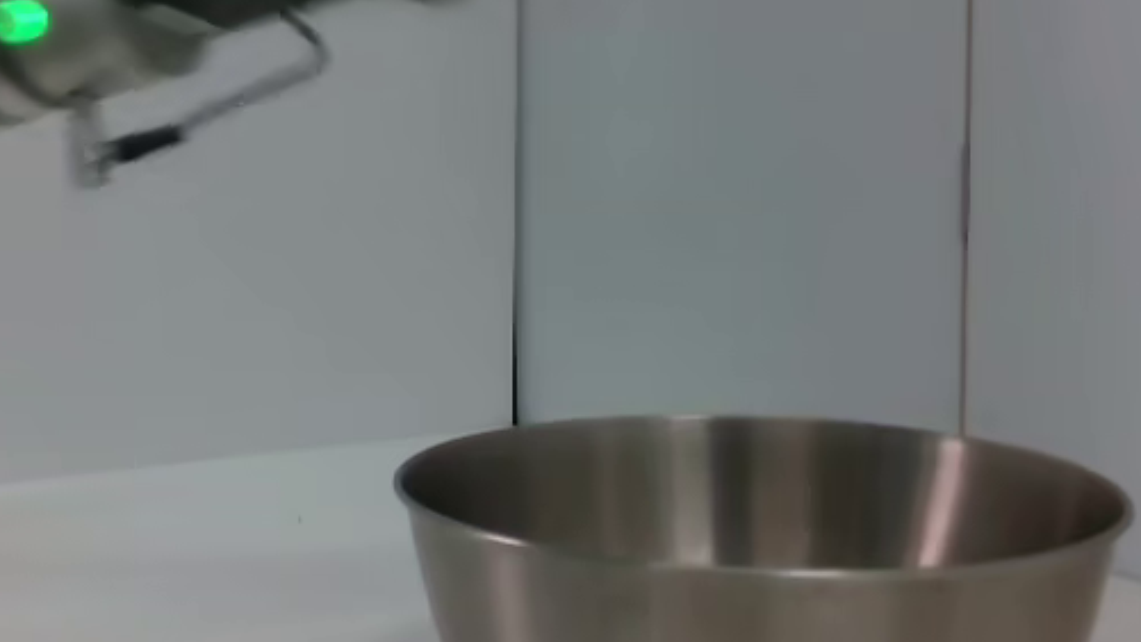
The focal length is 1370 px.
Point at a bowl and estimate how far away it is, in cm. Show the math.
Location: (732, 627)
Edge pixels: (438, 626), (1092, 626)
Size in the image = 1092 − 438 = 654 px
Actual size ≈ 17.7 cm
Distance from the camera = focal length × actual size / size in the image = 1370 × 17.7 / 654 = 37.1 cm
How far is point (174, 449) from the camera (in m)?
0.904
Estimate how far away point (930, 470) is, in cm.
45.9
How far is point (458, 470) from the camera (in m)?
0.478
